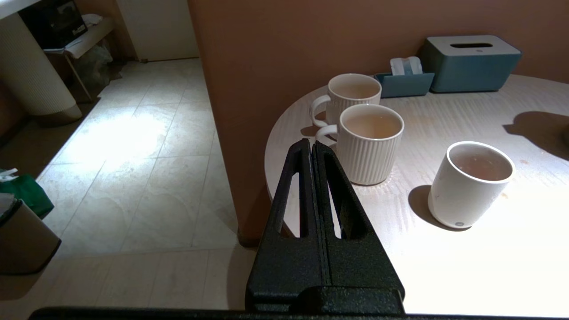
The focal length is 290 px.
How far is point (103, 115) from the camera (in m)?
1.83
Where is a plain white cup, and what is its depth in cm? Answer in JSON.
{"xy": [477, 169], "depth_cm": 38.1}
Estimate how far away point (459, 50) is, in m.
0.61
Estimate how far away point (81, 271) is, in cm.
110.5
